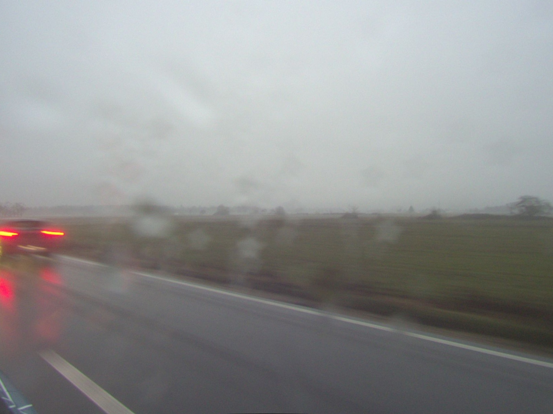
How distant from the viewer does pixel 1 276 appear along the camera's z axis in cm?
849

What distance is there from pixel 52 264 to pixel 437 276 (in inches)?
529

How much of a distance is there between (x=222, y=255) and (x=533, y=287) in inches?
613

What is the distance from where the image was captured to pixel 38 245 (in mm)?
9454

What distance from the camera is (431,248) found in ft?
83.2

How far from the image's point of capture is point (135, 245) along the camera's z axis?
2843cm

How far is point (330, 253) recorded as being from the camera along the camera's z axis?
2132 centimetres

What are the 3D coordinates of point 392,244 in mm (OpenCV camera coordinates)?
(9525, 3003, 28583)

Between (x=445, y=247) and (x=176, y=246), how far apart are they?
20551 mm

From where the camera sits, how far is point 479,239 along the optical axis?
1333 inches

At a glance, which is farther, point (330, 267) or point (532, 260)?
point (532, 260)

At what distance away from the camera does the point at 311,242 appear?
1228 inches

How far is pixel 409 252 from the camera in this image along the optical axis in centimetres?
2245

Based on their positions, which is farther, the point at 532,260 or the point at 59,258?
the point at 532,260

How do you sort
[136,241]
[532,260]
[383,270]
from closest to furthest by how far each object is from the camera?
[383,270] < [532,260] < [136,241]

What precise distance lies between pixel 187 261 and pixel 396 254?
1238 cm

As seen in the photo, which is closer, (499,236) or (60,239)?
(60,239)

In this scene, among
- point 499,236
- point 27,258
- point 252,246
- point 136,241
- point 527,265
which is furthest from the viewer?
point 499,236

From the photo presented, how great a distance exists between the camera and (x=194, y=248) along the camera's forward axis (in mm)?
25805

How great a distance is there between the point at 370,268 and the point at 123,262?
10491mm

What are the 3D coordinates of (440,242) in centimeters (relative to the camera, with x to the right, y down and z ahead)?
(1445, 303, 3073)

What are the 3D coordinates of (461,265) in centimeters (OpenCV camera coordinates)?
(867, 266, 1634)

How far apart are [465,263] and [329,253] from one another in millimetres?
7547
